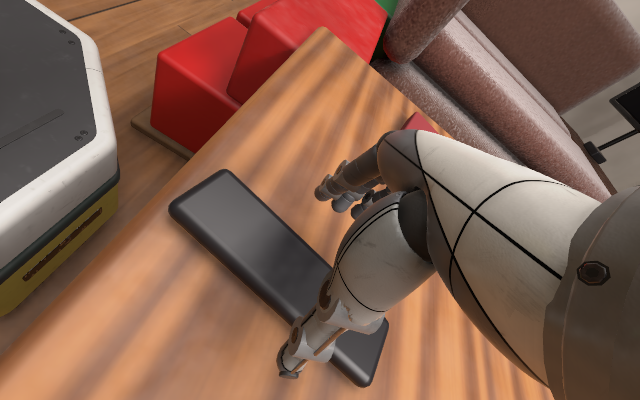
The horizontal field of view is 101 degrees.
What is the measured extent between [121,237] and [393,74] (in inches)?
37.79

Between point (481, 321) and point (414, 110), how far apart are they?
0.551 m

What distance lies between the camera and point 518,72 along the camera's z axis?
159.1 centimetres

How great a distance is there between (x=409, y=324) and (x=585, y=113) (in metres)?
3.348

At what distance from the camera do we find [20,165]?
31.7 centimetres

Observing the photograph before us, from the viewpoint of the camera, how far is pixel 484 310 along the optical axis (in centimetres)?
5.8

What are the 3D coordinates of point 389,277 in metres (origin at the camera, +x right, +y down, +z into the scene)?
(0.023, 0.025, 0.087)

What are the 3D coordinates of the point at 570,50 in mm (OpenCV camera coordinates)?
(1420, -848, 1511)

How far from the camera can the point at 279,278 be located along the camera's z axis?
7.72 inches

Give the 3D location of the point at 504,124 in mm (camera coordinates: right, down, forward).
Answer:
(710, -291, 1026)

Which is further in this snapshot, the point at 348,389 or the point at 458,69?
the point at 458,69

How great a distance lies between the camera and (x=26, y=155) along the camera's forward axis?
1.065 ft

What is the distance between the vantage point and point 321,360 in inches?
5.11

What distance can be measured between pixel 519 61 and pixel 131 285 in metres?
2.151

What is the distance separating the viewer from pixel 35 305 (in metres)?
0.446

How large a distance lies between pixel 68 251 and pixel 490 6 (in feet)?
6.755

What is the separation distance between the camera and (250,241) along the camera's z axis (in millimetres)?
198

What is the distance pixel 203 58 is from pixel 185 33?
52.1 cm

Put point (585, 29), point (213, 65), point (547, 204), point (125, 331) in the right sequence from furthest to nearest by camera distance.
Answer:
point (585, 29), point (213, 65), point (125, 331), point (547, 204)

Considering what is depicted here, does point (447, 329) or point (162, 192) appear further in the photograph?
point (447, 329)

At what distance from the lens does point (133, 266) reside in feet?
0.548

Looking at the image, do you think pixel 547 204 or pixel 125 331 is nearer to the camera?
pixel 547 204

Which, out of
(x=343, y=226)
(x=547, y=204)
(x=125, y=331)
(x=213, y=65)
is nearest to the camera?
(x=547, y=204)
